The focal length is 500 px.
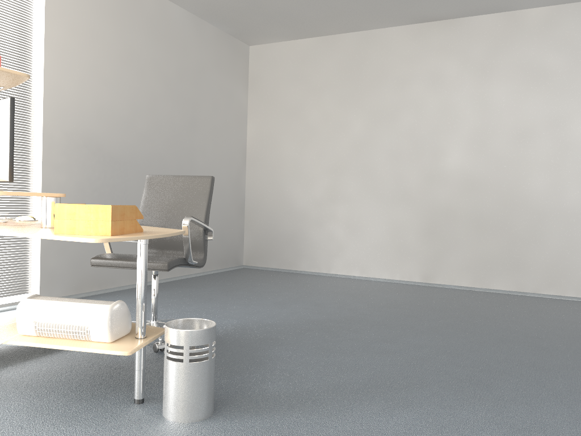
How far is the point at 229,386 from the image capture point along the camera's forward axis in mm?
2390

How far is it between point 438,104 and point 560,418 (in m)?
4.16

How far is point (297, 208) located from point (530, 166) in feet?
9.00

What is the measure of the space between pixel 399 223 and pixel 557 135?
6.13ft

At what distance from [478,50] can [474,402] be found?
4328 mm

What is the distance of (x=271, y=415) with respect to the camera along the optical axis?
2.07 m

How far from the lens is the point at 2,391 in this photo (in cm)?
224

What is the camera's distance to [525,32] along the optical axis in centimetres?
527

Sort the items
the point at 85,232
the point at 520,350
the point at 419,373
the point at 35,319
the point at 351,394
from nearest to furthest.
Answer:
the point at 85,232
the point at 35,319
the point at 351,394
the point at 419,373
the point at 520,350

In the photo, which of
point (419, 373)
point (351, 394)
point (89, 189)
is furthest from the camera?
point (89, 189)

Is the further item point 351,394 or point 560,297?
point 560,297

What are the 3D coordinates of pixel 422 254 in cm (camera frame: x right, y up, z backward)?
(152, -42, -577)

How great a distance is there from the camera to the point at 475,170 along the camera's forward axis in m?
5.50

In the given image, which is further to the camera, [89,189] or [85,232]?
[89,189]

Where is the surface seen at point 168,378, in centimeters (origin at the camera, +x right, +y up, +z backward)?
(-49, -64, -200)

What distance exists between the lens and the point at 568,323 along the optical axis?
157 inches

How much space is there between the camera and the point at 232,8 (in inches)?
216

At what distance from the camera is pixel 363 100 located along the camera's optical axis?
606cm

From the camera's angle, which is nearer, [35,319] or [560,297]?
[35,319]

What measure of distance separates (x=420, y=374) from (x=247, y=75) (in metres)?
5.10

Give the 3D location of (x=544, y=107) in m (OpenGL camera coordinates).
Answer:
(2.62, 1.14, -5.19)

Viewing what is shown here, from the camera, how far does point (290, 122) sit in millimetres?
6514

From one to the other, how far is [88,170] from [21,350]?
2031mm
